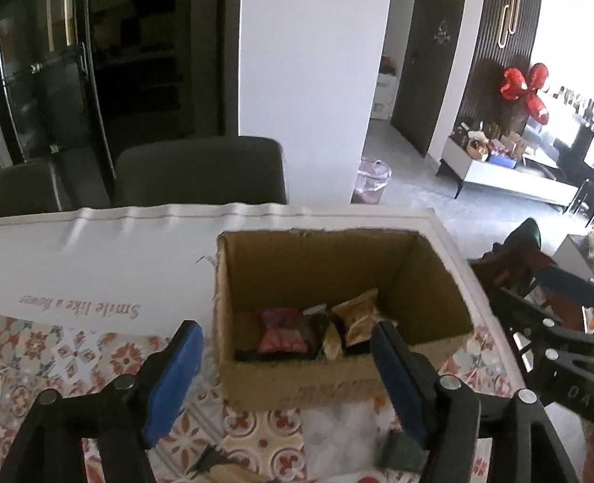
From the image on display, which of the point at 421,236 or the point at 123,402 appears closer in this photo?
the point at 123,402

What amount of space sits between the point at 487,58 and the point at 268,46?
1876mm

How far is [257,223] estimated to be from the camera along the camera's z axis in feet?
1.762

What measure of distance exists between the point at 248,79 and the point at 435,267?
1081mm

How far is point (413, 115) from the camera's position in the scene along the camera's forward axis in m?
2.719

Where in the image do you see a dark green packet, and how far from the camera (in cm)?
(399, 451), 25.5 cm

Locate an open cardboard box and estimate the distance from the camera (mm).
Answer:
[437, 269], 293 mm

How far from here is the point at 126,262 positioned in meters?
0.434

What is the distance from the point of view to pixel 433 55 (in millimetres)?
2184

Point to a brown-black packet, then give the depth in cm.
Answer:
(238,479), 22.4 cm

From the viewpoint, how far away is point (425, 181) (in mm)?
2265

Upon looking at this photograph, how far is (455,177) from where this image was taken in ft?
7.131

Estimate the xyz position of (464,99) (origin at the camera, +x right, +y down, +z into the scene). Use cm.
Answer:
(137.3, -116.8, 188.2)

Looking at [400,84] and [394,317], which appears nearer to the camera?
[394,317]

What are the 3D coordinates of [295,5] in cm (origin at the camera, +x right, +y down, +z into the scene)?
(0.3, -91.0, 84.7)

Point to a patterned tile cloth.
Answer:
[31, 368]

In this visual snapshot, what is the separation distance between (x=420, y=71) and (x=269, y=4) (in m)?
2.327

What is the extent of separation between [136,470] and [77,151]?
1721 millimetres

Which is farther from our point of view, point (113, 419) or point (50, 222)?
point (50, 222)

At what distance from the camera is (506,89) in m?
1.673

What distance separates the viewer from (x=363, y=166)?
174.2 cm
